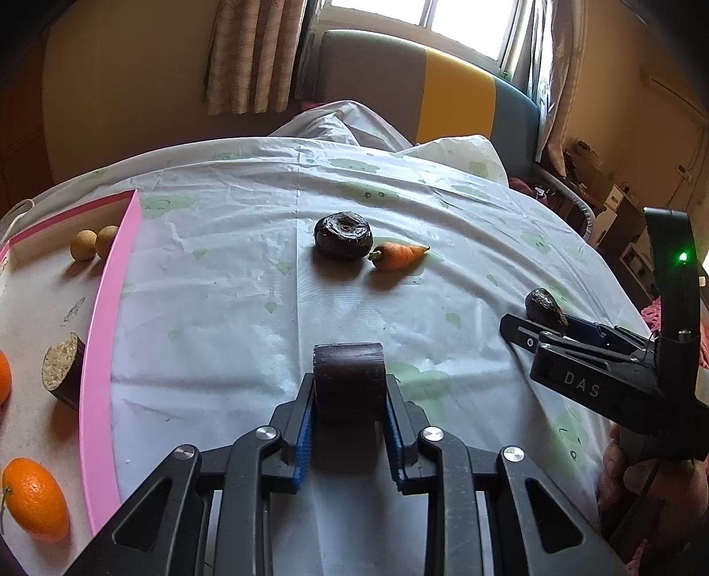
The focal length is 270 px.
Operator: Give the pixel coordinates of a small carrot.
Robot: (396, 256)
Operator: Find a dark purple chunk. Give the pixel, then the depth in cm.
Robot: (348, 380), 9.8 centimetres
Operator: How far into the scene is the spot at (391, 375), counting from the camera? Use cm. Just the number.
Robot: 11.8
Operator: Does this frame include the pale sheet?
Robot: Yep.
